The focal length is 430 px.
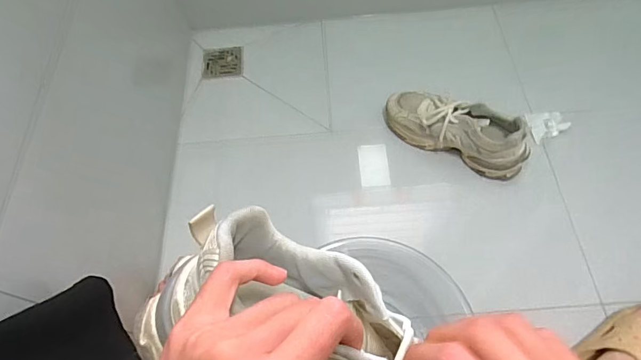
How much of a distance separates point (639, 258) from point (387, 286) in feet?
2.293

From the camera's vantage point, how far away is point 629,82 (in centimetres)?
109.8

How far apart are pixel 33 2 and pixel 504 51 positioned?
37.05 inches

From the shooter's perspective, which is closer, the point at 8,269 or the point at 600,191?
the point at 8,269

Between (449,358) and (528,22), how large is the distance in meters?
1.262

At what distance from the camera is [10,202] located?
0.463 m

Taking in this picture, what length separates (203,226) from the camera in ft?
0.892

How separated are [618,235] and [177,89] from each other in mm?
1182

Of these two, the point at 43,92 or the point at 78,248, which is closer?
the point at 43,92

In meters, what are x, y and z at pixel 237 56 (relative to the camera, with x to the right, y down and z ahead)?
(-0.217, -0.320, 1.107)

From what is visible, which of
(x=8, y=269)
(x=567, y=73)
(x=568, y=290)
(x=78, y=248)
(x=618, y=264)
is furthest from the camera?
(x=567, y=73)

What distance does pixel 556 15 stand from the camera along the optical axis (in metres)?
1.177

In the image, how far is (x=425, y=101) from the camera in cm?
89.1

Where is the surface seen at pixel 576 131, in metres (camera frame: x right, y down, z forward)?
(0.720, -0.136, 1.198)

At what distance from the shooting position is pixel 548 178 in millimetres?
864

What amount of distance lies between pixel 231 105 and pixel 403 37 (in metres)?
0.506

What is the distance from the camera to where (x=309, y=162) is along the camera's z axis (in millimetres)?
919

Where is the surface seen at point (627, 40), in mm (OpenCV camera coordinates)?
(784, -358, 1090)

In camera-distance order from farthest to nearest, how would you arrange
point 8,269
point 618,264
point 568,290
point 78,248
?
1. point 618,264
2. point 568,290
3. point 78,248
4. point 8,269

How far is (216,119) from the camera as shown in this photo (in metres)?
0.941

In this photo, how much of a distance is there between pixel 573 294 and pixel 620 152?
563 millimetres

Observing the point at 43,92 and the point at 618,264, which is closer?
the point at 43,92

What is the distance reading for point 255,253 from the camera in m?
0.309
